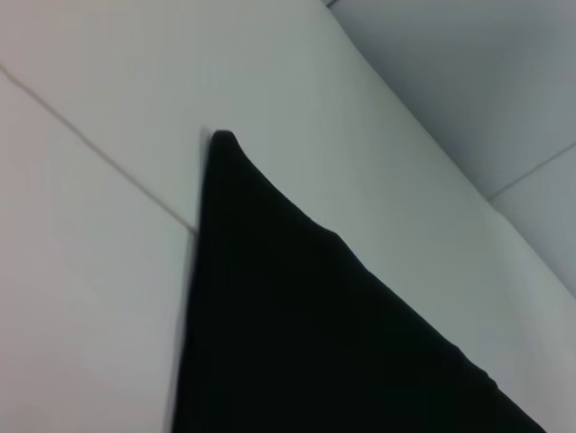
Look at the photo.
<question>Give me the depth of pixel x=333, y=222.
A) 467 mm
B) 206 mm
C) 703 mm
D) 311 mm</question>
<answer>A</answer>
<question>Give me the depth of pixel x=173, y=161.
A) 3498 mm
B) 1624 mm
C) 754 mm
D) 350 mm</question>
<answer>D</answer>
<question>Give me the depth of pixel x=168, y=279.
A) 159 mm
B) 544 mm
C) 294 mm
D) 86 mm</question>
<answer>C</answer>
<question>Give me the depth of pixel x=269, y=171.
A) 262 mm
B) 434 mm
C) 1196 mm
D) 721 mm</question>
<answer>B</answer>
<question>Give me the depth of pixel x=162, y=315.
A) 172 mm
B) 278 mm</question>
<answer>B</answer>
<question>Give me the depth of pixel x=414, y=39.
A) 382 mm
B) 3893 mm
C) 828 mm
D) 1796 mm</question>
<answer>C</answer>
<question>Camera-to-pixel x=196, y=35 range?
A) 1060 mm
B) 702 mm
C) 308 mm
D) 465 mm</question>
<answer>D</answer>
